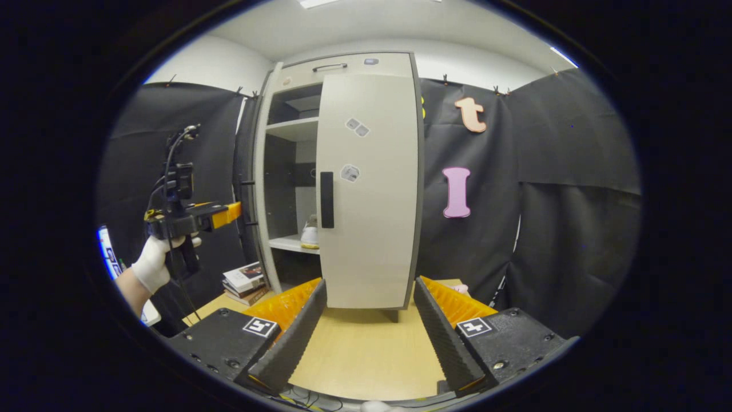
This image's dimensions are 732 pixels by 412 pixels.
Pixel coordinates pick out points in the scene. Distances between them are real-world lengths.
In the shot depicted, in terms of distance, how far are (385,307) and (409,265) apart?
0.193 meters

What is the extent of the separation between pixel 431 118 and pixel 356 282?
41.07 inches

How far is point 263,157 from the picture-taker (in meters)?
0.495

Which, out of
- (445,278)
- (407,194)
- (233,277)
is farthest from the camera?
(445,278)

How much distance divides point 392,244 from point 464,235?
72.0 cm

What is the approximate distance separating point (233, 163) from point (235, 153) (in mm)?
85

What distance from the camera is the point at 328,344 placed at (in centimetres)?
42.6

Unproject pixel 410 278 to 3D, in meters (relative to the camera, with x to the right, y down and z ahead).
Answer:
(0.126, 0.228, 0.491)

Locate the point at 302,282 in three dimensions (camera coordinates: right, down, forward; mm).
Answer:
(-253, 321, 631)

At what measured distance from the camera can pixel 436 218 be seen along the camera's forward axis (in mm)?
995

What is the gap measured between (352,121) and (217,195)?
39.89 inches

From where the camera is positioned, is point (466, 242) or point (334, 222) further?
point (466, 242)

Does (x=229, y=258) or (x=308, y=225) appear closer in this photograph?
(x=308, y=225)

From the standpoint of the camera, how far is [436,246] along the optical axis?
3.331ft

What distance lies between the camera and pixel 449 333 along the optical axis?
0.217ft

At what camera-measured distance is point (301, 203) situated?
2.624 feet

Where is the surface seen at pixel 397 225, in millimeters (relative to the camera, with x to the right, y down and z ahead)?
(76, 43, 461)

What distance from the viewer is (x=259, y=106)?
44.1 cm

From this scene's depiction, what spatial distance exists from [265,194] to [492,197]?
1137 millimetres

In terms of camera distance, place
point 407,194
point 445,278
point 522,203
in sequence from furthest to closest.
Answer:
point 445,278 → point 522,203 → point 407,194

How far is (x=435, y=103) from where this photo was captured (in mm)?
896

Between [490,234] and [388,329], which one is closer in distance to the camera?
[388,329]

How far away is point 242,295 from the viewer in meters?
0.549
